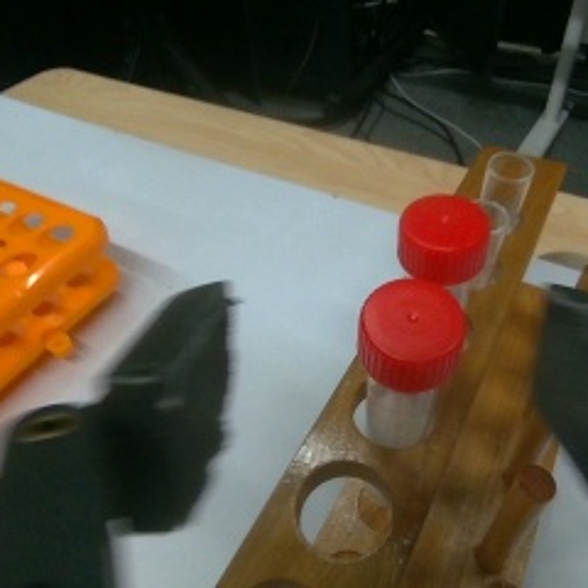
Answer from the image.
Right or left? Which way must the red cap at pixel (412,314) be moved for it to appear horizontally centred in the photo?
Left.
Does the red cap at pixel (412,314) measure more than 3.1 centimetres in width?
No.
